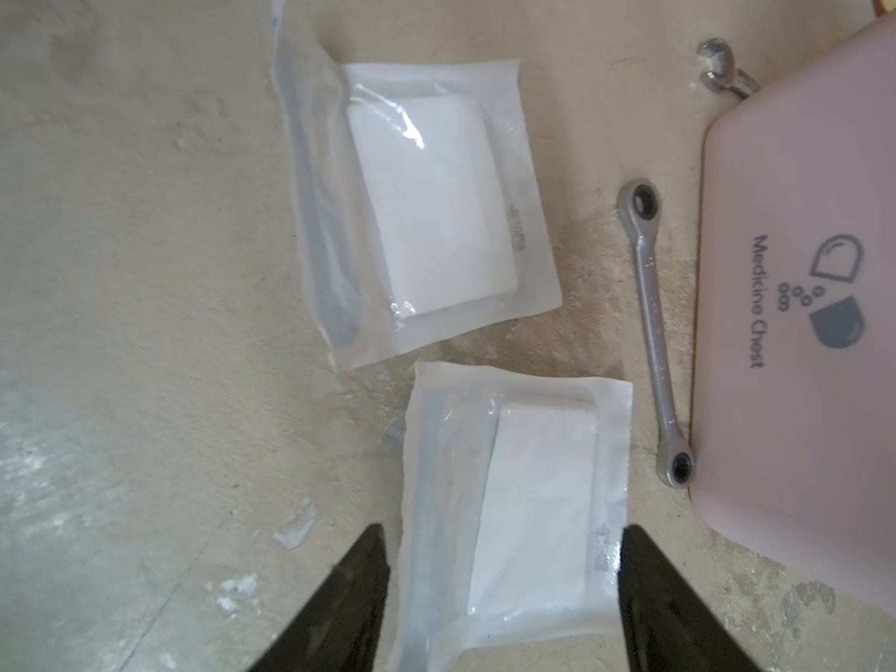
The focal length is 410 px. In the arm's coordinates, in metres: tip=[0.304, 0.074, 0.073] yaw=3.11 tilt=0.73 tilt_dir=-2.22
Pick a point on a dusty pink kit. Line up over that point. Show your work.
Dusty pink kit: pixel (868, 371)
Where the gripper would land: (428, 483)
Gap right in the picture ≈ 0.129 m
Gap up in the picture ≈ 0.038 m
Picture right, in the arm's axes = (cos(yaw), sin(yaw)) = (cos(3.11), sin(3.11)) = (-1.000, 0.032)
Picture up, in the arm's axes = (-sin(yaw), cos(yaw)) = (-0.032, -1.000)
Move = gap right · picture right + gap up · picture up = 0.129 · (-1.000, 0.032) + 0.038 · (-0.032, -1.000) = (-0.130, -0.034) m
Target = tip + move = (0.304, 0.074) + (-0.130, -0.034) = (0.174, 0.040) m
Length of the move = √((-0.130)² + (-0.034)²) = 0.134 m
Already lined up (within 0.02 m)? 0.134 ≥ 0.02, so no
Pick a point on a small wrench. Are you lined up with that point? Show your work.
Small wrench: pixel (656, 313)
Where the gripper would land: (428, 483)
Gap right in the picture ≈ 0.110 m
Gap up in the picture ≈ 0.064 m
Picture right, in the arm's axes = (cos(yaw), sin(yaw)) = (cos(3.11), sin(3.11)) = (-1.000, 0.032)
Picture up, in the arm's axes = (-sin(yaw), cos(yaw)) = (-0.032, -1.000)
Move = gap right · picture right + gap up · picture up = 0.110 · (-1.000, 0.032) + 0.064 · (-0.032, -1.000) = (-0.112, -0.060) m
Target = tip + move = (0.304, 0.074) + (-0.112, -0.060) = (0.192, 0.014) m
Length of the move = √((-0.112)² + (-0.060)²) = 0.127 m
Lined up (within 0.02 m)? 0.127 ≥ 0.02, so no
